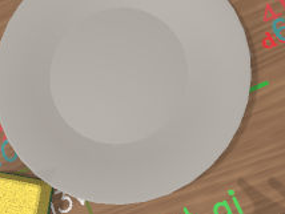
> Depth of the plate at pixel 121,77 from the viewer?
31.4 centimetres, roughly.
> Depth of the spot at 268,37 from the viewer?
31.0 centimetres, roughly.
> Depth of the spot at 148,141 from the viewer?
30.3 centimetres, roughly.
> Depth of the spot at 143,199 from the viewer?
27.9 centimetres, roughly.
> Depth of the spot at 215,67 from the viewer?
29.9 centimetres, roughly.
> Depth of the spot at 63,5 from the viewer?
32.1 centimetres, roughly.
